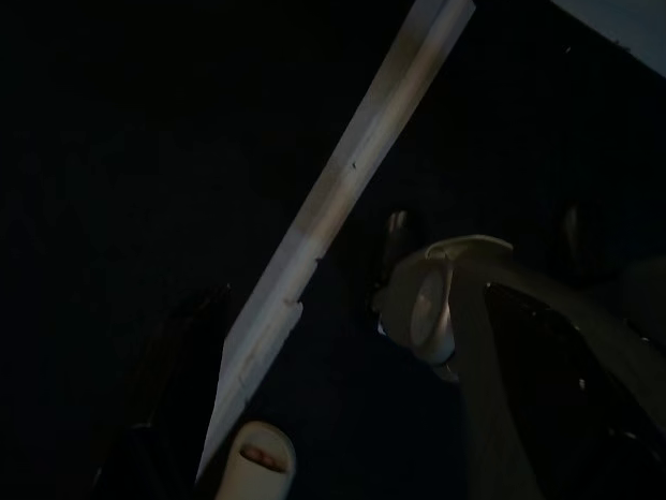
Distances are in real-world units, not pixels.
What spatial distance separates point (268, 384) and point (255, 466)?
0.434ft

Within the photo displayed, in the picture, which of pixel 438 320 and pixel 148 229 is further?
pixel 148 229

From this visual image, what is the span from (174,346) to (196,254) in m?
0.600

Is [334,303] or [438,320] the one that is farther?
[334,303]

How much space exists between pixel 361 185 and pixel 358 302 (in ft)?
0.589

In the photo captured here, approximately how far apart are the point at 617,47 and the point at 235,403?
0.778 metres

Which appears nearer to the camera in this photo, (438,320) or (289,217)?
(438,320)

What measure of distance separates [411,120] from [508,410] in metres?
0.575

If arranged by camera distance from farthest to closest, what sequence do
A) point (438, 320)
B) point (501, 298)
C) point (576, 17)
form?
1. point (576, 17)
2. point (438, 320)
3. point (501, 298)

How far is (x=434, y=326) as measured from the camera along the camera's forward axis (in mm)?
315

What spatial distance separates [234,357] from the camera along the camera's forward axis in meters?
0.694

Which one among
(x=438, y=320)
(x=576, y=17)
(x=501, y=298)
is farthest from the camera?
(x=576, y=17)

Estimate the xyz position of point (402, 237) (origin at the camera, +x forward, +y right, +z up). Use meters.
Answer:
(0.637, 0.101, 0.019)

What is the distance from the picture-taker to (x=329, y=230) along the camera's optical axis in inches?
26.42

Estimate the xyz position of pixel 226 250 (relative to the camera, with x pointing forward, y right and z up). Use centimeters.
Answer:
(65.4, -15.8, 0.0)

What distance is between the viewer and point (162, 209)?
2.040 feet

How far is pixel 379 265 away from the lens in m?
0.657

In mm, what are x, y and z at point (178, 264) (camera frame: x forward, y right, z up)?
(654, -230, -21)

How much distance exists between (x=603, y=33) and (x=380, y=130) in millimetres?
319

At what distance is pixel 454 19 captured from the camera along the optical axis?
1.934 feet

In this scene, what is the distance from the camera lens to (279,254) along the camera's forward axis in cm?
67.7

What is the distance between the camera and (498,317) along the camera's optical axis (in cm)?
10.5

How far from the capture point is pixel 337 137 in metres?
0.632
